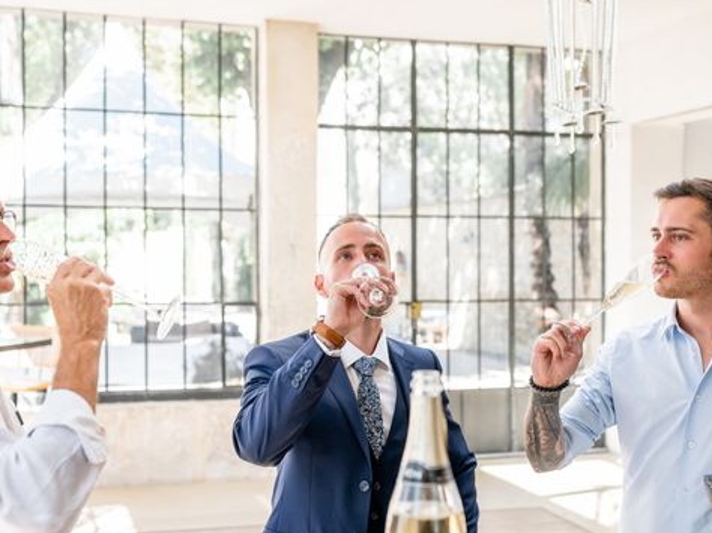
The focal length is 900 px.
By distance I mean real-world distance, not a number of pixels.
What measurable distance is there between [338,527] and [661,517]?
0.75 meters

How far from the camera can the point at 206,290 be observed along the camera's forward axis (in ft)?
21.6

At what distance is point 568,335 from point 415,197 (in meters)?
5.32

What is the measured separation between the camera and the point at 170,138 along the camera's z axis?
661 centimetres

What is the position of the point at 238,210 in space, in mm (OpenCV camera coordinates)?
(-874, -412, 6678)

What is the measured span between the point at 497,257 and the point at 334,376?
556 centimetres

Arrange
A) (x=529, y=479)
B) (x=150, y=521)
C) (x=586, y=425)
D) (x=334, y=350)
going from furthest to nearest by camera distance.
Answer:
(x=529, y=479)
(x=150, y=521)
(x=586, y=425)
(x=334, y=350)

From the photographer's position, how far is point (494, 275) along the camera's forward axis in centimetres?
726

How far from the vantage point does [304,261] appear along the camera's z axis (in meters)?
6.45

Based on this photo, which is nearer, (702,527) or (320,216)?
(702,527)

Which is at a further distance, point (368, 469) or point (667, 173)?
point (667, 173)

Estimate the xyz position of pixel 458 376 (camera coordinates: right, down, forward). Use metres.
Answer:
(0.83, 0.88, 7.20)

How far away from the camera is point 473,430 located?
23.5 ft

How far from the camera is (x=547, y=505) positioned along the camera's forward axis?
5686 millimetres

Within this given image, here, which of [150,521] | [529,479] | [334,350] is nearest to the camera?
[334,350]

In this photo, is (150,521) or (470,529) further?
(150,521)

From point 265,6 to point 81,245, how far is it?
212cm

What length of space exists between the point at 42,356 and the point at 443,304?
3030mm

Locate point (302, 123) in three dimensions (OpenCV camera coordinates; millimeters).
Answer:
(-384, -1027, 6492)

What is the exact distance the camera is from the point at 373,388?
6.15ft

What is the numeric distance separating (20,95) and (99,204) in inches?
36.7

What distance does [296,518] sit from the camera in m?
1.75

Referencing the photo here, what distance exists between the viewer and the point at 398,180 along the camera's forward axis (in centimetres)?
706
